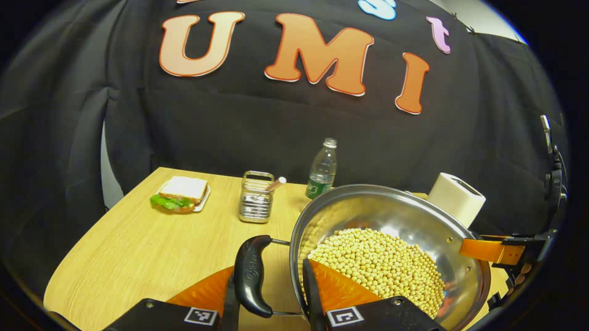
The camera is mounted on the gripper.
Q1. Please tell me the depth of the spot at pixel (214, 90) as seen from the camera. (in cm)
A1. 59.3

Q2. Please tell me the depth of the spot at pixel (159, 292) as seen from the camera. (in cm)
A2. 19.1

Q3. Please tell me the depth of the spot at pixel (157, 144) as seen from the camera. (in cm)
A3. 64.6

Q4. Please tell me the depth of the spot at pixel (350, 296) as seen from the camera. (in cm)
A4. 8.5

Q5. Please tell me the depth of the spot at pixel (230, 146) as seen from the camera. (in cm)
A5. 69.4

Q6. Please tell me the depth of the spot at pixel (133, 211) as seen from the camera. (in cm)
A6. 34.3

